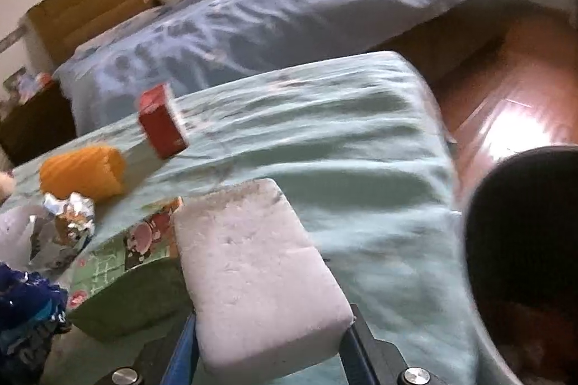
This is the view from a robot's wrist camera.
width across the white foam block located at (273,311) - 4.6 centimetres
line length the white foam block located at (273,311) to the blue cover located at (338,6) - 76.1 centimetres
viewer distance to the white foam block located at (273,311) - 10.3 centimetres
